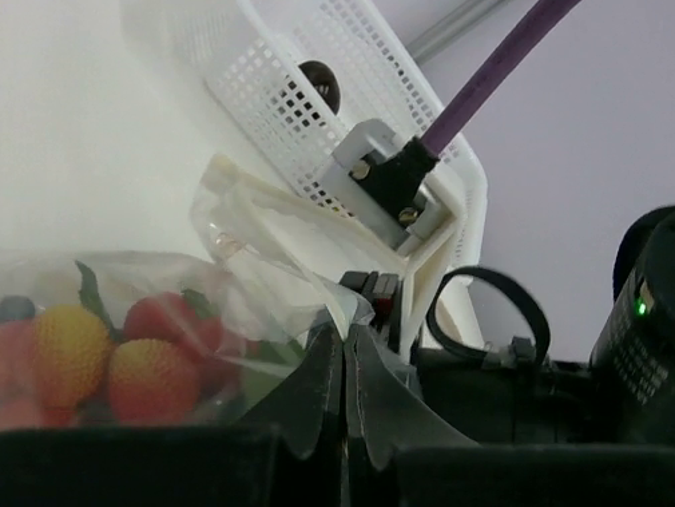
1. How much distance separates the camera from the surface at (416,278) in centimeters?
16.8 cm
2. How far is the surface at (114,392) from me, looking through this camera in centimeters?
23.9 cm
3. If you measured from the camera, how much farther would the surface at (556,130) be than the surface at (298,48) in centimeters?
10.0 cm
